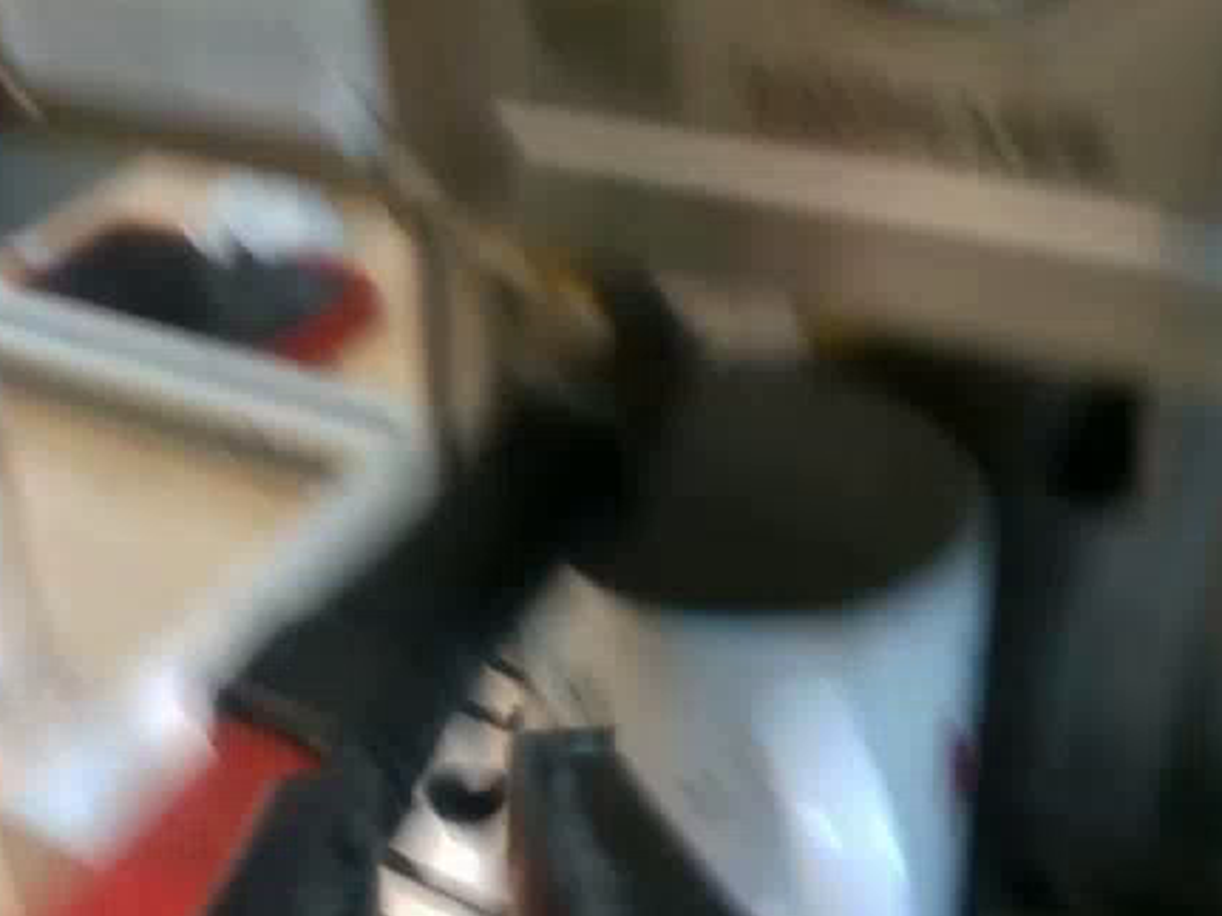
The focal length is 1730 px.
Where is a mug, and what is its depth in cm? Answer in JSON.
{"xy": [775, 636], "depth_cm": 25.9}
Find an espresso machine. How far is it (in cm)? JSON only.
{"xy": [928, 83], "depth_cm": 17.8}
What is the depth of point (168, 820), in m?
0.204
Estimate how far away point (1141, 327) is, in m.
0.180
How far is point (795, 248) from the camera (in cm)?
19.6
